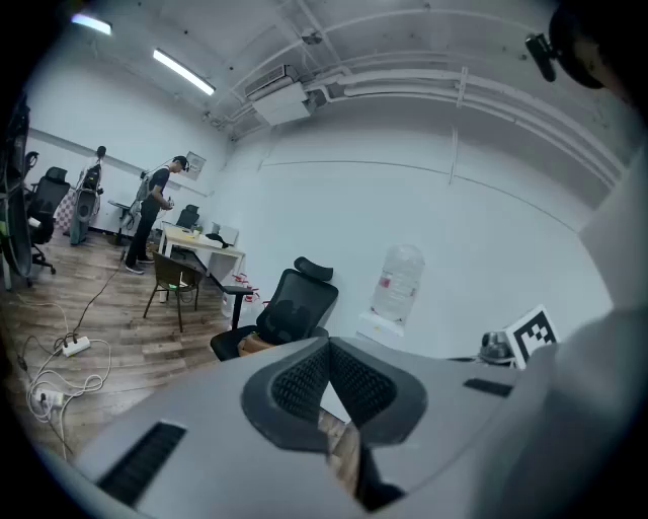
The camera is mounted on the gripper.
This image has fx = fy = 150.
The segment joining the bag at [251, 343] and pixel [421, 160] has a length of 186.1 cm.
The segment joining pixel [419, 229] and pixel [362, 232] has a length of 45.5 cm.
The segment joining pixel [269, 308] and pixel [350, 188] has a length of 129.8 cm.
The segment joining pixel [256, 176] and pixel [297, 306] has a length of 215.4 cm.
From the lens, the bag at [251, 343] is about 69.2 cm away.
